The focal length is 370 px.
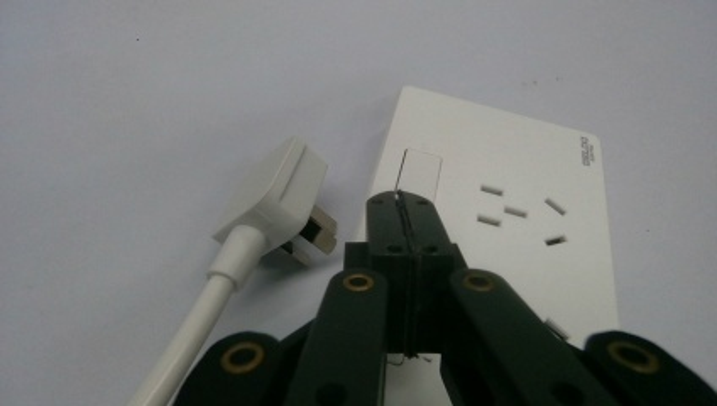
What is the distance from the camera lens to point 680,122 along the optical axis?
0.636 feet

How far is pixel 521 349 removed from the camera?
0.06 m

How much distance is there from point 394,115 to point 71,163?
13.4 centimetres

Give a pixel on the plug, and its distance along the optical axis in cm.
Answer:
(278, 198), 10.7 cm

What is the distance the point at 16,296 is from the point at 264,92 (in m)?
0.12

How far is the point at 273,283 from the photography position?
0.435 feet

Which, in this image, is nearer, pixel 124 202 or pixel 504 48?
pixel 124 202

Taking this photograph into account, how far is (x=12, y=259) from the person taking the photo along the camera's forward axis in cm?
12.9

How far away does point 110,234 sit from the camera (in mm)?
136

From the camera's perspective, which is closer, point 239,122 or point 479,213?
point 479,213

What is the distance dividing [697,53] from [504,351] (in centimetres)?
27.9

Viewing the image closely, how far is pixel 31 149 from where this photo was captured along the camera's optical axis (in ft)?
0.50

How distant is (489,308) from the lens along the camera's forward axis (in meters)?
0.07

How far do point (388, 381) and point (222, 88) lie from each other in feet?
0.50

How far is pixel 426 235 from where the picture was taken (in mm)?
84

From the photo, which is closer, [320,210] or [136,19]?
[320,210]

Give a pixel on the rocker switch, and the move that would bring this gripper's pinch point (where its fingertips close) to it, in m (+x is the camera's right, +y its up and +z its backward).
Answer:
(421,171), offset (0.013, 0.019, -0.018)

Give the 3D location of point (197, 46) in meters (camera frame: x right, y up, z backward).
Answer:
(-0.084, 0.082, -0.190)

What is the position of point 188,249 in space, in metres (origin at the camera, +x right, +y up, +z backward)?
(-0.063, -0.017, -0.136)
